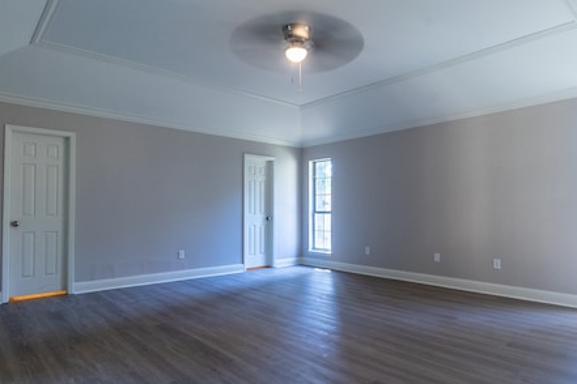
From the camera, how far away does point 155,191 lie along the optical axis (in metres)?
5.68

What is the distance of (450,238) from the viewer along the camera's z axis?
5364 millimetres

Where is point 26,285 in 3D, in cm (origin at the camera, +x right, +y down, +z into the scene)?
(-323, 116, 467)

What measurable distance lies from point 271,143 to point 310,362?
499 centimetres

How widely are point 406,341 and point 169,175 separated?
4.20 m

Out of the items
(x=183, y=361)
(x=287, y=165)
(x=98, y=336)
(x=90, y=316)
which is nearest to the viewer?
(x=183, y=361)

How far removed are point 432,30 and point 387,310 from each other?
2.91m

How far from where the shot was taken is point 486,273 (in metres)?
4.99

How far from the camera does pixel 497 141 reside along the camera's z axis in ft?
16.3

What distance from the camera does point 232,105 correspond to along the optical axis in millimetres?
5813

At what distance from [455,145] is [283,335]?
3.72 metres

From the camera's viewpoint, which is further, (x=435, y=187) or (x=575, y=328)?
(x=435, y=187)

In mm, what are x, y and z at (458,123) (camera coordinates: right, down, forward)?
(2413, -964, 5342)

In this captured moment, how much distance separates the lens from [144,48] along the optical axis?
4068 millimetres

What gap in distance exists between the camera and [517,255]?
471cm

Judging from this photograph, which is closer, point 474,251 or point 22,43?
point 22,43

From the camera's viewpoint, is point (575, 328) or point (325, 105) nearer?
point (575, 328)

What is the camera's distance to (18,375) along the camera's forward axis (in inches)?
99.7

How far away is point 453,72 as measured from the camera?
178 inches

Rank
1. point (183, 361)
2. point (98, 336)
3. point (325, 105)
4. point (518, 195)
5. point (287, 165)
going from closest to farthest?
point (183, 361) → point (98, 336) → point (518, 195) → point (325, 105) → point (287, 165)

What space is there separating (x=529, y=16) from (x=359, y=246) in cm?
419

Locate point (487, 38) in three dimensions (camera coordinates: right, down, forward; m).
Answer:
(1.95, -1.50, 3.73)

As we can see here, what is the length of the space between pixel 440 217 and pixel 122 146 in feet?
15.4
